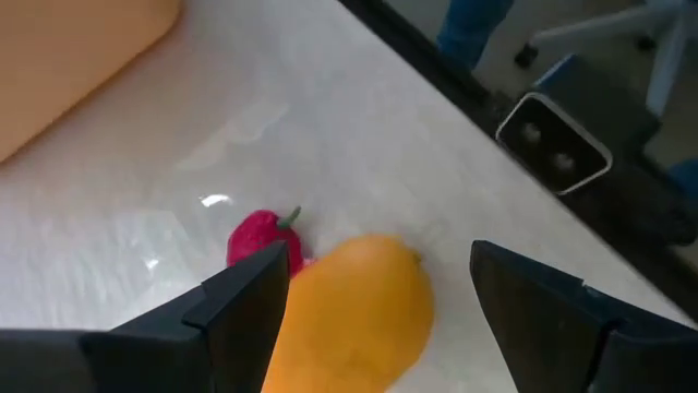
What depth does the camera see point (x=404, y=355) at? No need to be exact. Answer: roughly 13 centimetres
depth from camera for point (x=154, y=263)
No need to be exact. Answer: roughly 18 centimetres
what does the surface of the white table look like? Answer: it's plain and smooth with a few shiny reflections.
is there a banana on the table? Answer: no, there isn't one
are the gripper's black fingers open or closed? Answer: open
